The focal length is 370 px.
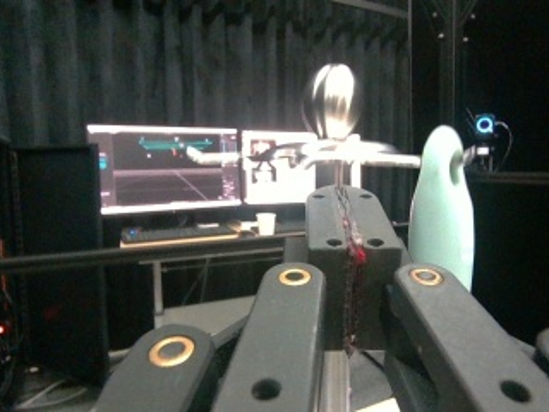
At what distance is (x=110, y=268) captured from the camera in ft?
6.24

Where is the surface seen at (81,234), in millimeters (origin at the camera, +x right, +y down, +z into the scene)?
(-761, 113, 1535)

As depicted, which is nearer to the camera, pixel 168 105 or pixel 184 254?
pixel 184 254

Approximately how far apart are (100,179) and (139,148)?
190 mm

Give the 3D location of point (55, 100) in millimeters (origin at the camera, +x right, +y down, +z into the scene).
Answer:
(-997, -483, 1779)

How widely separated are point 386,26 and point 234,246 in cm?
196.6

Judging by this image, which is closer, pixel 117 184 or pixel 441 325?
pixel 441 325

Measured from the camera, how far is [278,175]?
177.8 centimetres

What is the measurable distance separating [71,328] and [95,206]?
577mm

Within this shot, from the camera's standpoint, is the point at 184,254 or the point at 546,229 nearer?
the point at 184,254

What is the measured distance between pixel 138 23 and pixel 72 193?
0.91 meters

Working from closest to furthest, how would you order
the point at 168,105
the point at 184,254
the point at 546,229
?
the point at 184,254, the point at 546,229, the point at 168,105

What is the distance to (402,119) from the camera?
2.46m

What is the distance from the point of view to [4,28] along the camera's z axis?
1.69 m

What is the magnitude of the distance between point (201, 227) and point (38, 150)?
73.3cm

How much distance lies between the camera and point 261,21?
206.1 cm

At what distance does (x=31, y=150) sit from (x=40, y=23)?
1.946ft

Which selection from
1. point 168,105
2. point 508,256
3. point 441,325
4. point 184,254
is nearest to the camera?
point 441,325

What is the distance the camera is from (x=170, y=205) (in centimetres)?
160.1

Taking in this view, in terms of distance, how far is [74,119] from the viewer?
180.0 centimetres

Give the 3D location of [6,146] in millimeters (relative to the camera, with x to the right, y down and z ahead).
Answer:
(-1083, -240, 1588)

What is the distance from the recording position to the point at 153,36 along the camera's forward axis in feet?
6.22

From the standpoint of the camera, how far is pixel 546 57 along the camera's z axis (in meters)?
1.17
